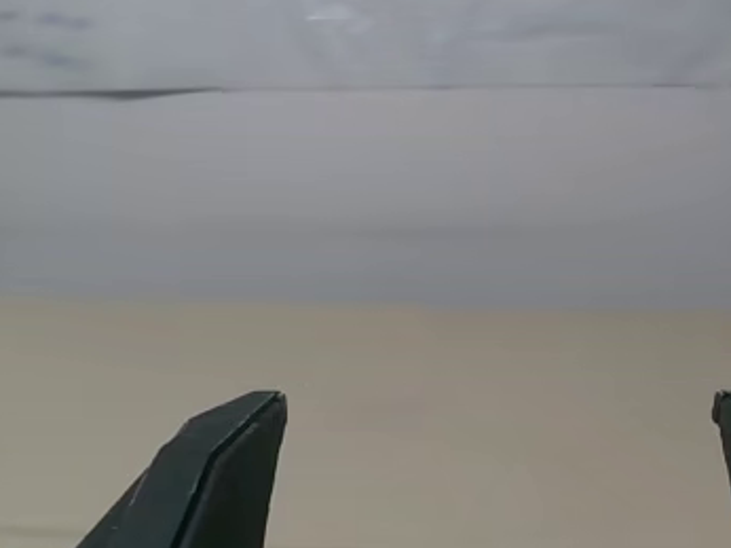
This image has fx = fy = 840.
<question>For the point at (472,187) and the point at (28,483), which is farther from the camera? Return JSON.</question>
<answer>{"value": "point at (472,187)"}</answer>
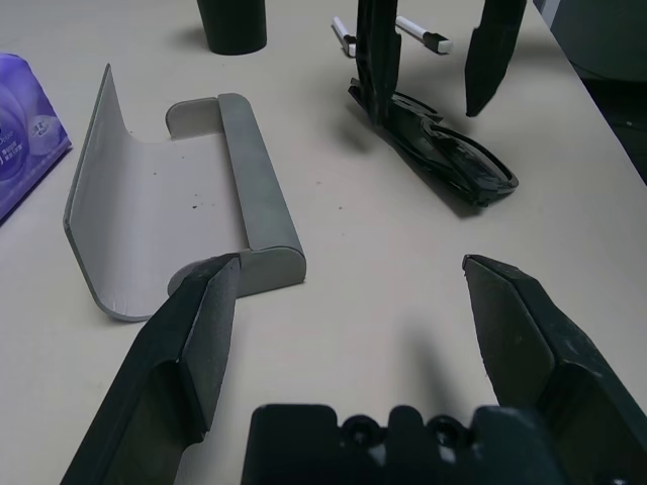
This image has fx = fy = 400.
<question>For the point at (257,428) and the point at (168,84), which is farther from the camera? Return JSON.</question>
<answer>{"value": "point at (168,84)"}</answer>
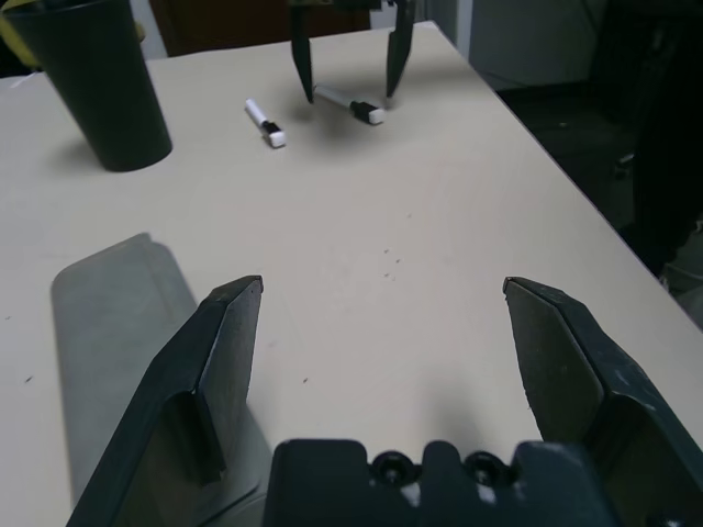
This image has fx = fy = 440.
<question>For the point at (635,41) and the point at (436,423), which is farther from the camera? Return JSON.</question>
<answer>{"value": "point at (635,41)"}</answer>
